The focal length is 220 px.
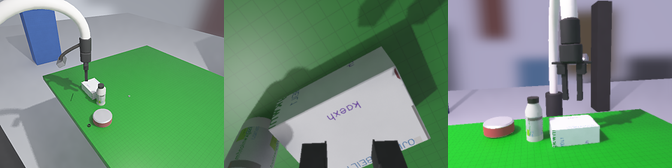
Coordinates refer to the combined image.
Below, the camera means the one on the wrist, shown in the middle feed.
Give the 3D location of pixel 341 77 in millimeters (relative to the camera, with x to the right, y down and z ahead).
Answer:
(5, -6, 191)

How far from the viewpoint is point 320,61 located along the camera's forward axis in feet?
0.67

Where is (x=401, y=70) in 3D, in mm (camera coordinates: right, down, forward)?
(65, -14, 214)

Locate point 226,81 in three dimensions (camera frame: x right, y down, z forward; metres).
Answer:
(-0.107, -0.003, 0.210)

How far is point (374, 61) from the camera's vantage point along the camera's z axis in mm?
183

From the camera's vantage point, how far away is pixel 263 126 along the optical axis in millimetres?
221

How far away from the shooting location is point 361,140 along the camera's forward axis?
0.643 feet

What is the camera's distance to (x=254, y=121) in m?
0.23

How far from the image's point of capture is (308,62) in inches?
8.05

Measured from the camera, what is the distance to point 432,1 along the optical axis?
0.18 metres

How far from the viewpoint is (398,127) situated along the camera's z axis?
19.0cm

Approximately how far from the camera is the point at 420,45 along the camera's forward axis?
0.662ft
